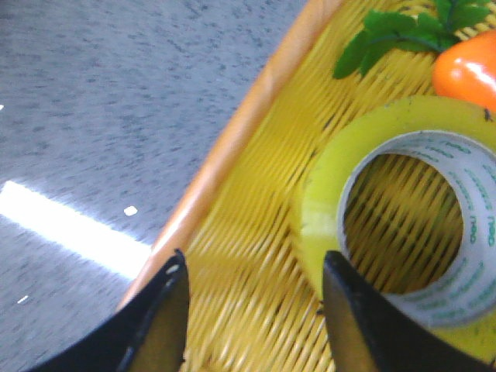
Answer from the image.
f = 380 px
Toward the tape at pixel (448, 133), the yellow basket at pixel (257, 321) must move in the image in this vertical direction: up.
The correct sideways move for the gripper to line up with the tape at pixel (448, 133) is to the right.
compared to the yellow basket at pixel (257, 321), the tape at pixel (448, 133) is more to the right in this shot.
